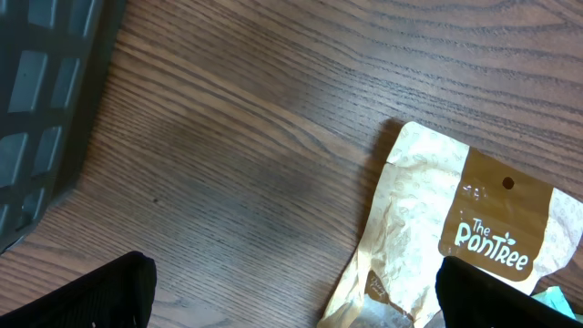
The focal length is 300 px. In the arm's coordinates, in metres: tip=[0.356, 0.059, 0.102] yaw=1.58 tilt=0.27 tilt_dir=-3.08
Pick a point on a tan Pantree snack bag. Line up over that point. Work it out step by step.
Tan Pantree snack bag: pixel (462, 208)
Going straight down, the gripper lands at: (294, 183)
Error right in the picture ≈ 0.100 m
Error up in the picture ≈ -0.005 m
Picture right, in the arm's axes = (cos(yaw), sin(yaw)) = (cos(1.58), sin(1.58)) = (-0.009, 1.000)
Picture up, in the arm's axes = (-sin(yaw), cos(yaw)) = (-1.000, -0.009)
Move = error right * picture right + error up * picture up = 0.100 * (-0.009, 1.000) + (-0.005) * (-1.000, -0.009) = (0.004, 0.100) m
New position = tip + move = (0.356, 0.059) + (0.004, 0.100) = (0.360, 0.159) m
Distance to move = sqrt(0.004^2 + 0.100^2) = 0.100 m
Lined up already (within 0.02 m)? 0.100 >= 0.02, so no
